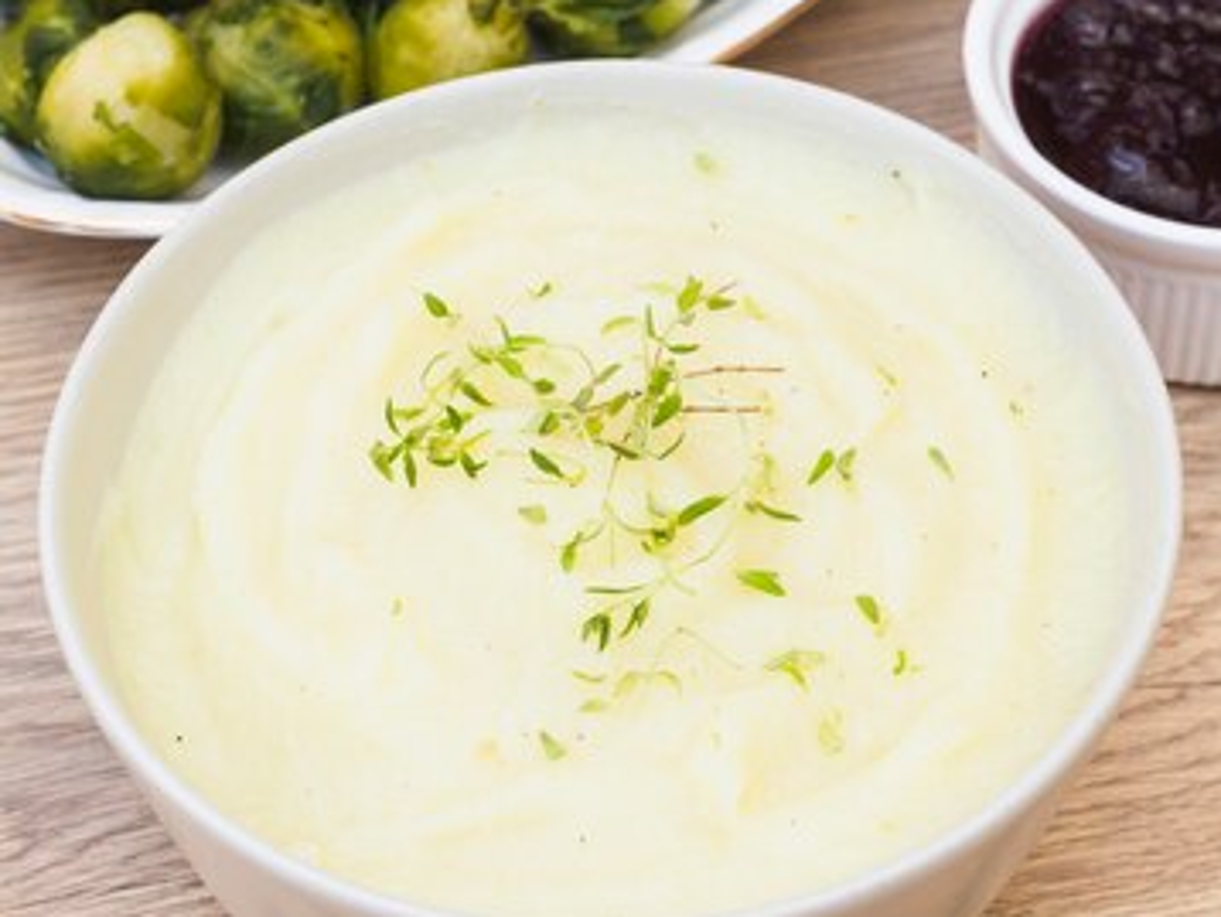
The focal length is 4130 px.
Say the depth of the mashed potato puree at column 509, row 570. 0.599 m
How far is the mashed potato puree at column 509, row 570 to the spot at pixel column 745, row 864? 0.060 m
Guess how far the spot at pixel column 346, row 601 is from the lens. 0.597 m
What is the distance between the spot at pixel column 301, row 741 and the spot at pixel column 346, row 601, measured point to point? 0.025 m
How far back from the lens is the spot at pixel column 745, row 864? 0.564 m
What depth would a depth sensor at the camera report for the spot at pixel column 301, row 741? 0.581 m
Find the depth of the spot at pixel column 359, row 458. 0.618 m
